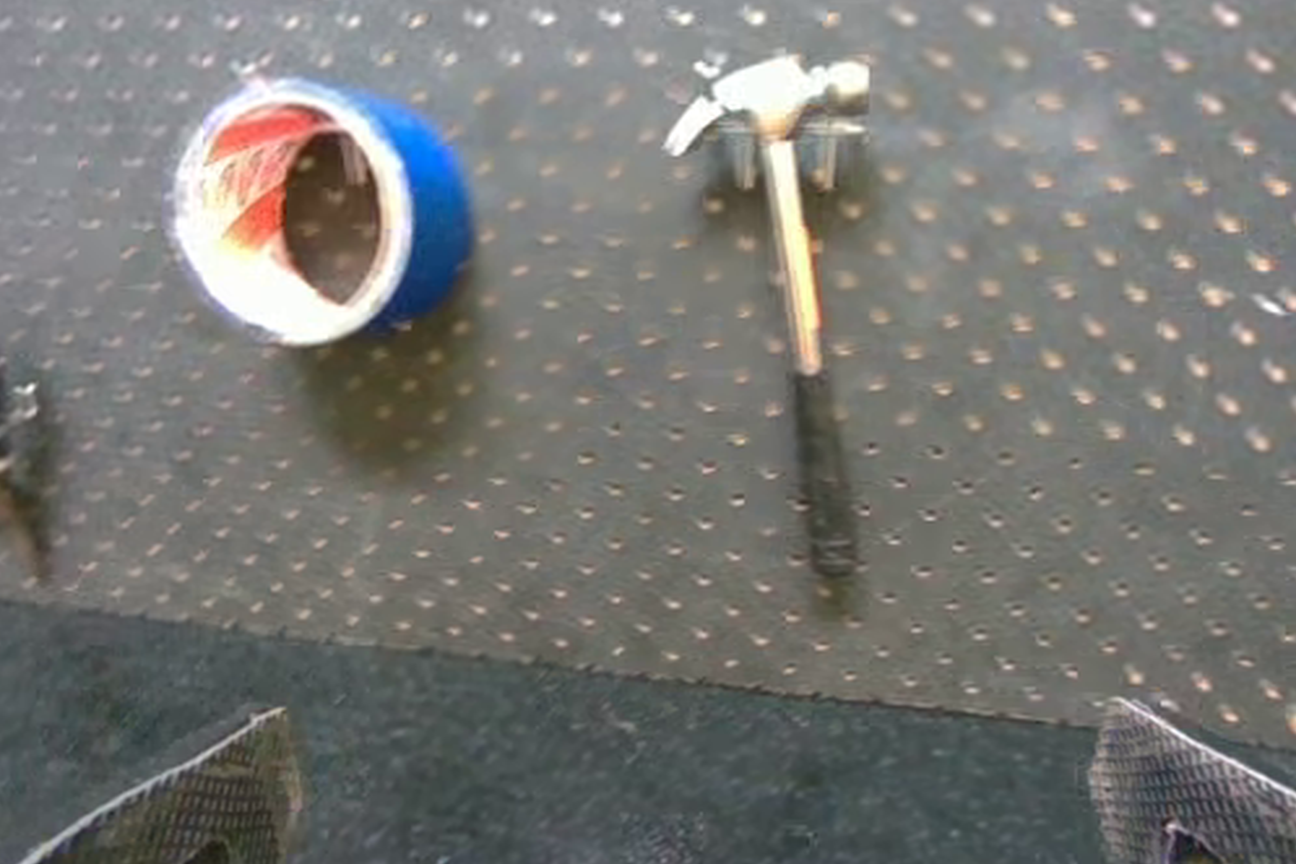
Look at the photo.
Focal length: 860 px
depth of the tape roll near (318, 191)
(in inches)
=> The depth is 13.3 inches.
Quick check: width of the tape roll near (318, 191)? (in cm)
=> It measures about 10.5 centimetres.
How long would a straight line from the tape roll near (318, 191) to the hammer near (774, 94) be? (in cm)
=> They're about 18.4 centimetres apart.
